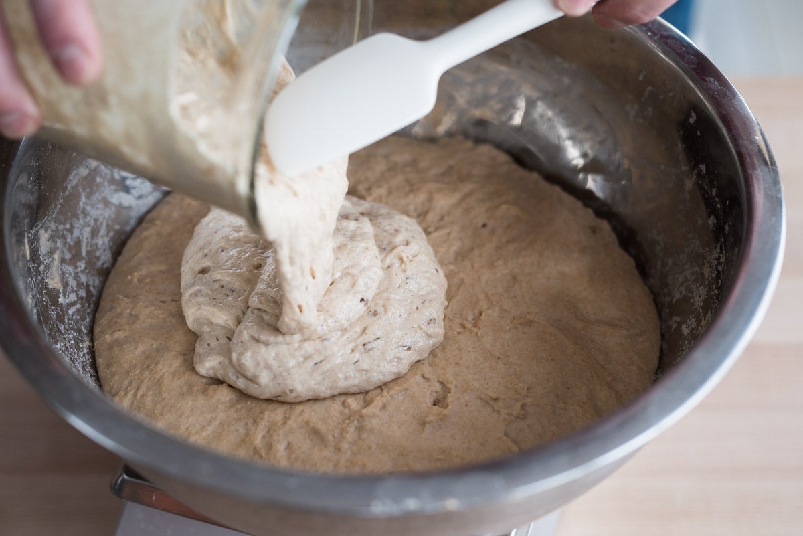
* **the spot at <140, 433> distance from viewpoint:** 34.9 cm
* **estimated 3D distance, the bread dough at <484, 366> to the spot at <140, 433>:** 16.1 cm
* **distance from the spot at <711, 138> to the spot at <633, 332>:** 9.0 cm
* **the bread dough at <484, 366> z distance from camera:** 45.7 cm
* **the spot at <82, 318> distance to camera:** 47.8 cm
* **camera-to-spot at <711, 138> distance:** 45.5 cm
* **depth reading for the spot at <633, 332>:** 47.5 cm
